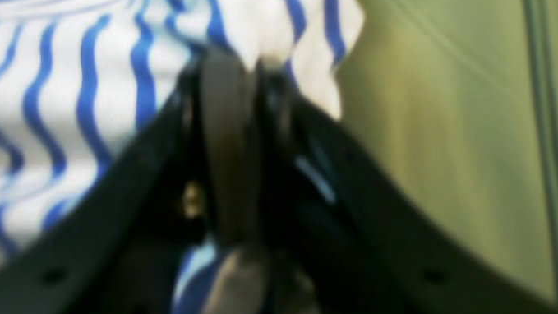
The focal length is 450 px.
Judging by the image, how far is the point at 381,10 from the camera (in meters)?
0.188

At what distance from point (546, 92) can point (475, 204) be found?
0.052 m

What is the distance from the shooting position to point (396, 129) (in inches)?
6.58

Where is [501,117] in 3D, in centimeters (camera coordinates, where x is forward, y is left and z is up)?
(16.6, -7.9, 1.5)

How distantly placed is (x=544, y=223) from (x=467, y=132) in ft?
0.121

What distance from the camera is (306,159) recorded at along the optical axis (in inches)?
3.51

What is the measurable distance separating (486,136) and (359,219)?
11.2cm

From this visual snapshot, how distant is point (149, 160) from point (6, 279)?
0.032 m

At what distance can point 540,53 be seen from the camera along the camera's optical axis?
0.174 meters

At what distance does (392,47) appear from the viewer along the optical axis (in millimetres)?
180

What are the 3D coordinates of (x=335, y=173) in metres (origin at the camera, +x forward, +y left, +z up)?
(0.080, -0.010, -0.003)

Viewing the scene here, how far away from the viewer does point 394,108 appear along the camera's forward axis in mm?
171

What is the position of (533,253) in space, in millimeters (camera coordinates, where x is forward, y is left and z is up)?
(148, -78, -29)

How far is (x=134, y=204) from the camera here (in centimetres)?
7.2

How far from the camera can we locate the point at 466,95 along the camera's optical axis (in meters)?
0.170

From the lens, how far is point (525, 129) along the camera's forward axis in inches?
6.41
